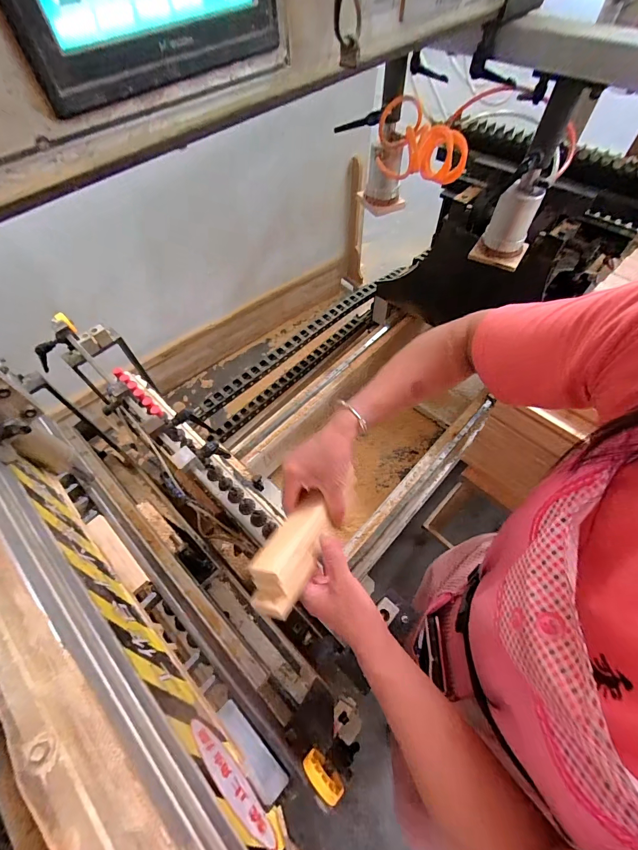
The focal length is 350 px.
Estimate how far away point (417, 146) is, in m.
0.691
